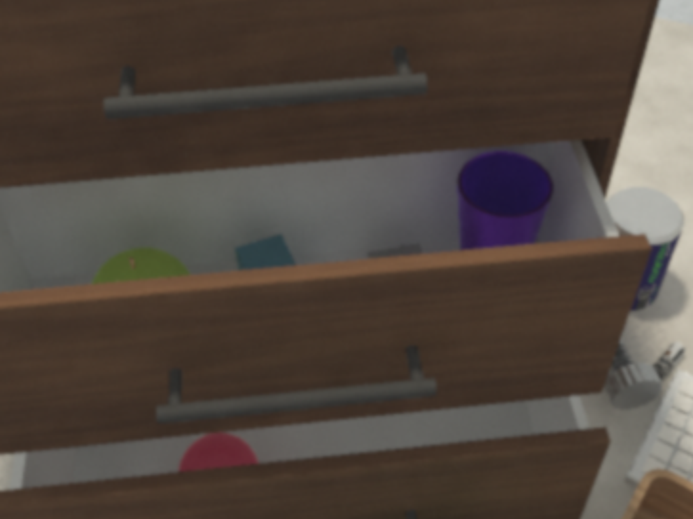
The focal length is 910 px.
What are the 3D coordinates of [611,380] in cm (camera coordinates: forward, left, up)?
(81.6, -24.0, -10.9)

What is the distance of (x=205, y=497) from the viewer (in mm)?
629

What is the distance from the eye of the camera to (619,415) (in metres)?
0.831

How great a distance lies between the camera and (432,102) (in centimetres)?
53.4

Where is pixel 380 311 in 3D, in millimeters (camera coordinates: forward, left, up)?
(544, -21, -31)

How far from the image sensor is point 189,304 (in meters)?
0.520

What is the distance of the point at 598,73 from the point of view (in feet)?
1.738

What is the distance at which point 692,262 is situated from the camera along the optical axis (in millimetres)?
949

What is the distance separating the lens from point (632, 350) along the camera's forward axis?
2.880ft

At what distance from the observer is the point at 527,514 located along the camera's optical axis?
2.315 feet

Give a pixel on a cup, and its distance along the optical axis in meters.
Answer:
[503, 193], 0.678 meters
